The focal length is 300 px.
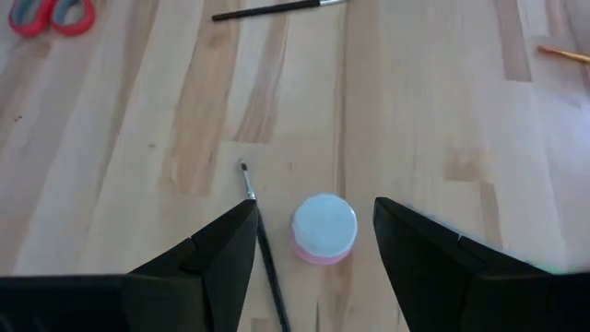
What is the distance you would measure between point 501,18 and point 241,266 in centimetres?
33.7

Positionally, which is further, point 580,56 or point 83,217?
point 580,56

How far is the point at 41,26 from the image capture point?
0.280 metres

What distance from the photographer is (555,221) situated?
0.730 ft

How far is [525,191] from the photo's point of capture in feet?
0.756

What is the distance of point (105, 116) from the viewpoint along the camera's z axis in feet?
0.839

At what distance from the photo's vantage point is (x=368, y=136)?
247 mm

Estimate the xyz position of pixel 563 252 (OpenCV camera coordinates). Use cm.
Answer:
(19.7, 6.5, 21.6)

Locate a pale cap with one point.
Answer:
(324,229)

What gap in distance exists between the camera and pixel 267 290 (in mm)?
211

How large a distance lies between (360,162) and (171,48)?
202 mm

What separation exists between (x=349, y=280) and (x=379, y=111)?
138 millimetres

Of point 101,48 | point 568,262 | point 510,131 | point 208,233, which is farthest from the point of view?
point 101,48

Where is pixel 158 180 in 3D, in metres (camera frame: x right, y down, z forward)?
(-0.108, 0.013, 0.237)

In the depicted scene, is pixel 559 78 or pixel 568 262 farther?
pixel 559 78

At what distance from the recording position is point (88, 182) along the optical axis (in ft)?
0.780

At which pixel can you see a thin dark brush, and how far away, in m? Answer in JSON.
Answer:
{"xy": [263, 242], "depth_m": 0.220}

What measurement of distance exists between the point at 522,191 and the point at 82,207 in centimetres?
34.3

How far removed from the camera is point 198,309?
2.22 inches
